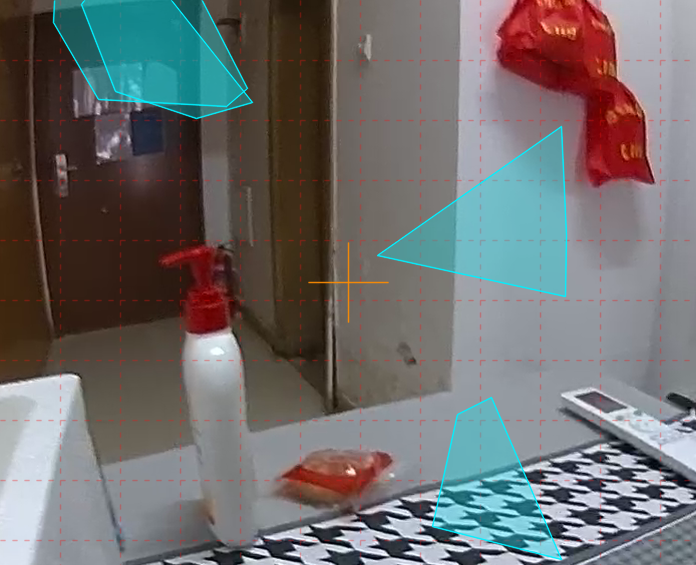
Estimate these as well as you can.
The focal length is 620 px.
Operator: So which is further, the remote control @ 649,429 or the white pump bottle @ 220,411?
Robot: The remote control.
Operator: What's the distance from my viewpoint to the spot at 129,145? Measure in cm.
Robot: 359cm.
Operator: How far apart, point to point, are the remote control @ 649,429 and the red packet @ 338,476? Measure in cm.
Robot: 29cm.
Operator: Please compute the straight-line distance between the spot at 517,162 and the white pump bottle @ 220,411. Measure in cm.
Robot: 128cm.
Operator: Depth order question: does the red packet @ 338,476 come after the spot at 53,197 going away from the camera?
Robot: No.
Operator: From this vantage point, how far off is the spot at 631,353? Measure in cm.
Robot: 178cm.
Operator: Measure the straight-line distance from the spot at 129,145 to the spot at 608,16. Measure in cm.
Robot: 291cm.
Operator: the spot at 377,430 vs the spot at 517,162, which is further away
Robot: The spot at 517,162.
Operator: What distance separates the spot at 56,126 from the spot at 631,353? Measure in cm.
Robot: 332cm.
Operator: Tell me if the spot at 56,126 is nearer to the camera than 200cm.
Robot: No.
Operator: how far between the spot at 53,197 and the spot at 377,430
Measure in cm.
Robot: 350cm.
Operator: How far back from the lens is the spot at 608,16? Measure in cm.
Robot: 151cm.
